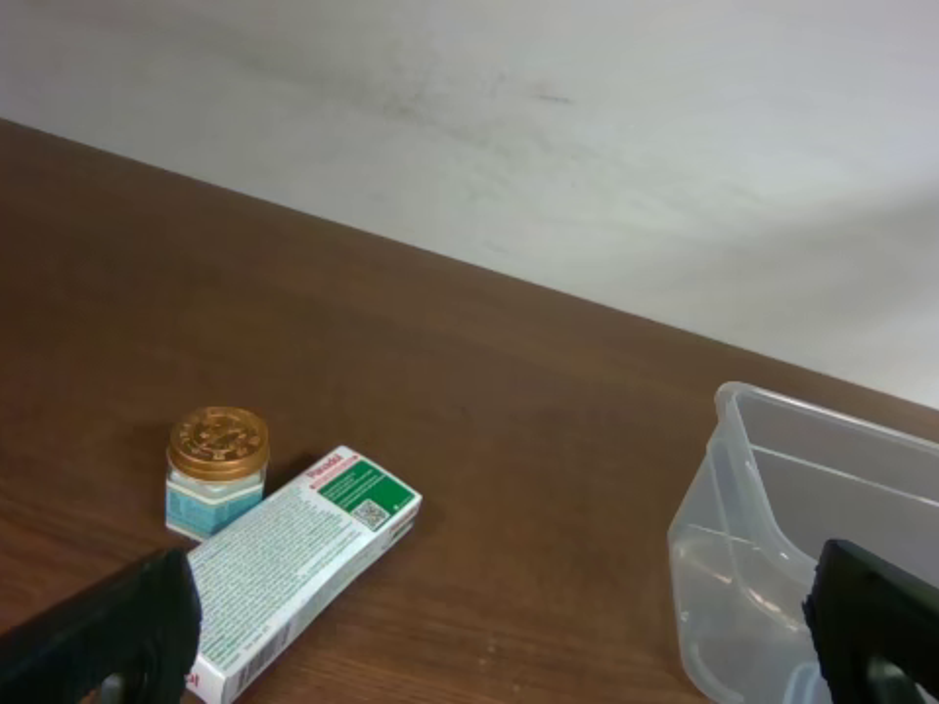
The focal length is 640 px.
> For the gold lid to stay on its side of the gripper but get farther away, must it move left or right in the camera's view?
Left
> Which side edge of the frame is the box seen at 276,566 closest to: right or left?
Left
